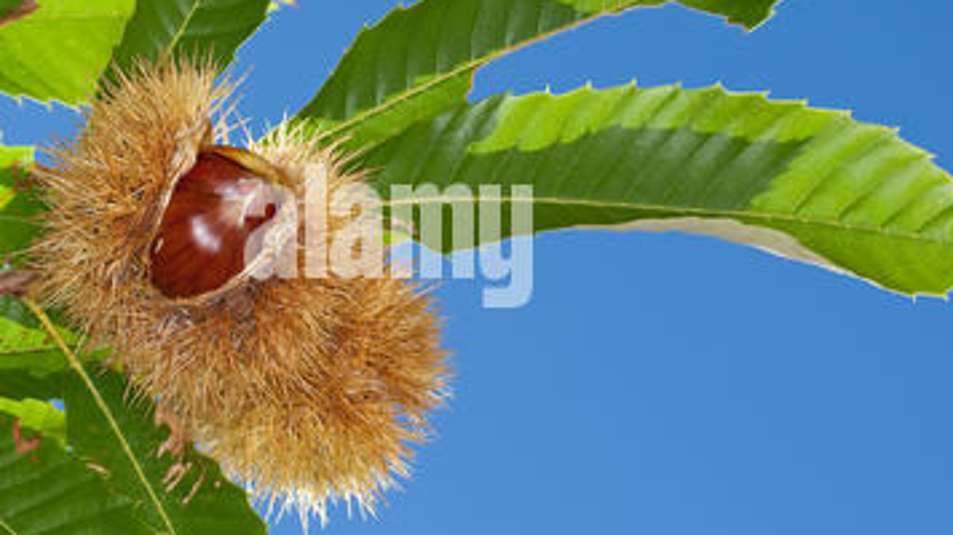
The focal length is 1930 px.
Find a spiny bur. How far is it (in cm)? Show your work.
Location: (236, 295)
Edges: (92, 113), (392, 482)
Size in the image = √((392 - 92)² + (482 - 113)²) = 476 px
Actual size ≈ 8.3 cm
Depth = focal length · actual size / size in the image = 1930 · 8.3 / 476 = 33.7 cm
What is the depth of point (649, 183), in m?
0.341
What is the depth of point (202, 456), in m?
0.369
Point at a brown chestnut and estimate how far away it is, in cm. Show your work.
Location: (212, 223)
Edges: (167, 295), (255, 156)
Size in the image = √((255 - 167)² + (295 - 156)²) = 165 px
Actual size ≈ 2.8 cm
Depth = focal length · actual size / size in the image = 1930 · 2.8 / 165 = 32.8 cm
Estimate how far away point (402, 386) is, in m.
0.350
